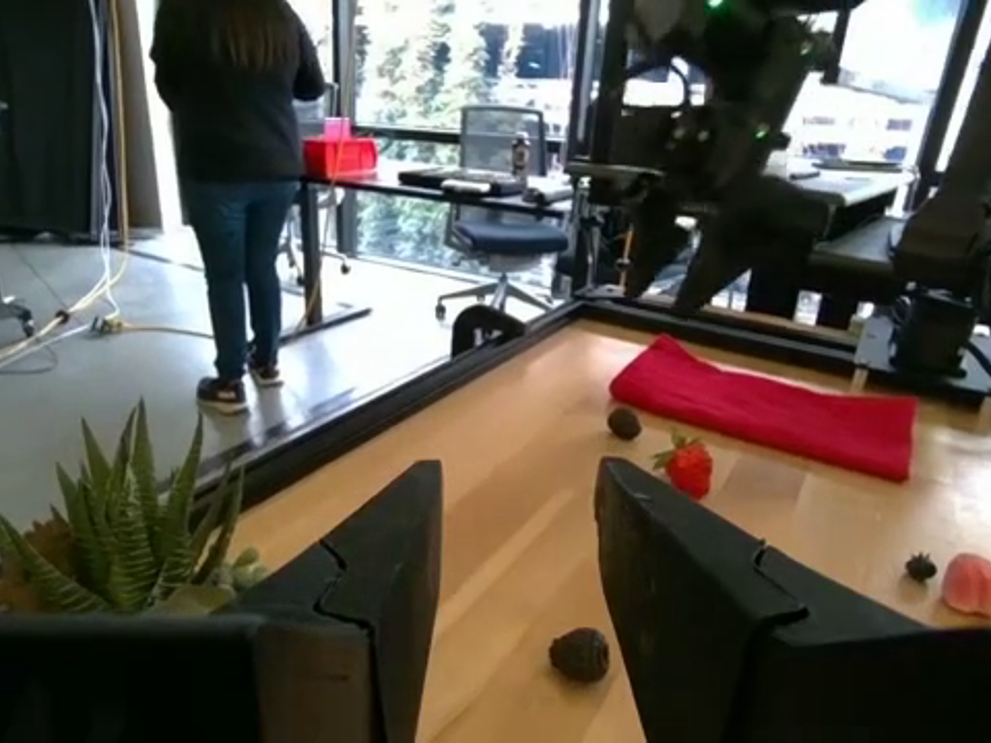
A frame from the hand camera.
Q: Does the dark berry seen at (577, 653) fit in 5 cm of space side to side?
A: yes
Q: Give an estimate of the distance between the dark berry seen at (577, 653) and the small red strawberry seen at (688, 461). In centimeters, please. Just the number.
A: 19.8
